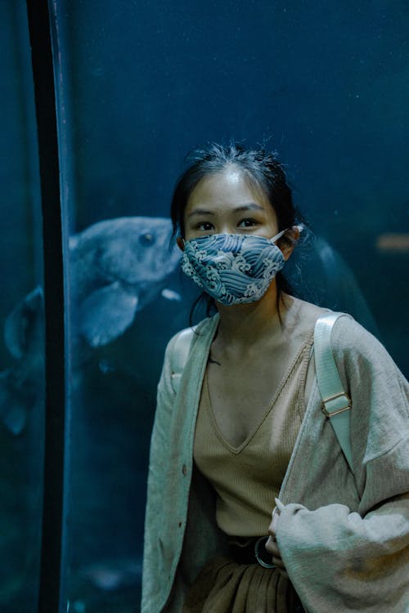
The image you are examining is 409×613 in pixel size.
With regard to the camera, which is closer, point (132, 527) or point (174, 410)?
point (174, 410)

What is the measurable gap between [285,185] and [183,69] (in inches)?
38.7

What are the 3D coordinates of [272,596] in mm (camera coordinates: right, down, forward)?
(179, 758, 1704)

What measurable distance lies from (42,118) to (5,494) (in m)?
1.70

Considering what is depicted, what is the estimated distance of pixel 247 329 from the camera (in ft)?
6.37

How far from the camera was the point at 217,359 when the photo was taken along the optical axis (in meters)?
2.01

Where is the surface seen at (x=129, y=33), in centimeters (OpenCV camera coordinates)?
(-31, -115, 273)

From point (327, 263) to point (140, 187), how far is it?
859mm

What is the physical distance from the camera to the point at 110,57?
2.77 metres

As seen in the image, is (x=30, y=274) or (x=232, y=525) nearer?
(x=232, y=525)

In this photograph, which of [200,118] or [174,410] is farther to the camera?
[200,118]

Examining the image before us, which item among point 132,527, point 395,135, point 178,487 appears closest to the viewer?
point 178,487

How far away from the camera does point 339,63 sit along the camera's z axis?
2.45 metres

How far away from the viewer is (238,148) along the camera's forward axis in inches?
79.3

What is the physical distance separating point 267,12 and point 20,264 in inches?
59.0

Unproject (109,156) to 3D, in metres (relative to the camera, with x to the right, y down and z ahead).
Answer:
(-0.41, -0.64, 2.80)

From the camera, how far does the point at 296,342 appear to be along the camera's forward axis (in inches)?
72.2

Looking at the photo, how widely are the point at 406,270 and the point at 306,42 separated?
0.95 m

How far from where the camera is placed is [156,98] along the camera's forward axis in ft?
8.91

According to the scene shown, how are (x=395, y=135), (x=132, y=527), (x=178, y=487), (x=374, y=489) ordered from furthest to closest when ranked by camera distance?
(x=132, y=527), (x=395, y=135), (x=178, y=487), (x=374, y=489)

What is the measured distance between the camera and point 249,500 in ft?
5.91

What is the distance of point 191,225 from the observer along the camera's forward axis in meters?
1.90

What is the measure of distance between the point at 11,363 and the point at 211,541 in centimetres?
137
